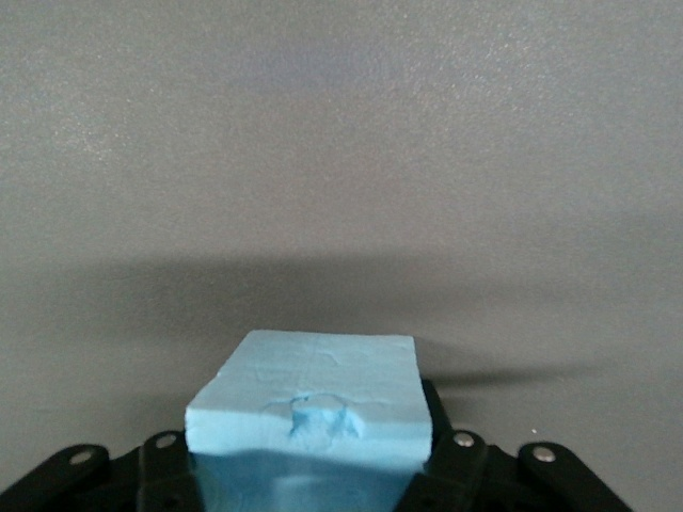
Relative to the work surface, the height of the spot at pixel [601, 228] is 0.0 cm.
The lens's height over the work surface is 14.3 cm.
